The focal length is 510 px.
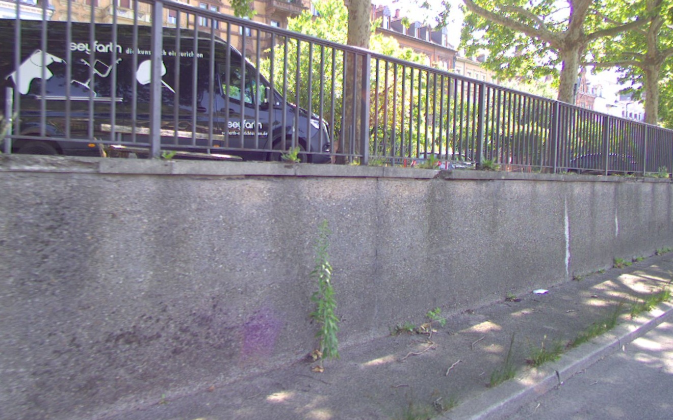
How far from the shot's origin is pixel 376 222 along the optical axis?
4425 mm

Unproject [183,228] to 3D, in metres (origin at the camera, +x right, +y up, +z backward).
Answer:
(-0.97, -0.11, -3.12)

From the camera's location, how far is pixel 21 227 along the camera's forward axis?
8.04 feet

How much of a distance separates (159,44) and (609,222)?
24.9 ft

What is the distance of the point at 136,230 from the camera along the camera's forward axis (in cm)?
290

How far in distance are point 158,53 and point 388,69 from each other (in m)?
2.32

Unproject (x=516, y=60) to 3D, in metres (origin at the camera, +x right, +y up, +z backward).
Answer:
(8.97, 7.25, -26.13)

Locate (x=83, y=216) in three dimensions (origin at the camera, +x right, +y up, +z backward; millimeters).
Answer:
(-1393, -34, -2669)

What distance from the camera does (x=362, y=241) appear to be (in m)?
4.30

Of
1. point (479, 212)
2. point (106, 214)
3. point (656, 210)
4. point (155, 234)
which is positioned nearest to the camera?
point (106, 214)

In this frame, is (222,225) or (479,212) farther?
(479,212)

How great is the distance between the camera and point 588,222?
25.6 feet

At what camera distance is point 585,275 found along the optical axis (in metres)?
7.67

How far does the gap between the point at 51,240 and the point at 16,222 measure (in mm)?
198

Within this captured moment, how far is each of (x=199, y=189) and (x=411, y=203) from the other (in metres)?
2.26

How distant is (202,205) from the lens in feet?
10.5

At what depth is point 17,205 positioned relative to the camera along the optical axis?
243 cm

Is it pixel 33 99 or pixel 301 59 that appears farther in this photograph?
pixel 33 99

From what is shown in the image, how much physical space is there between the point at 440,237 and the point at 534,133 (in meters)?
2.59

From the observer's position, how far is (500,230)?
598 centimetres

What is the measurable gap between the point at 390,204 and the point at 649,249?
736 centimetres

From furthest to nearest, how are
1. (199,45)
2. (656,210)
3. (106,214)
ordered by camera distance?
(656,210) → (199,45) → (106,214)

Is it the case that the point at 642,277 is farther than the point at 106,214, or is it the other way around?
the point at 642,277
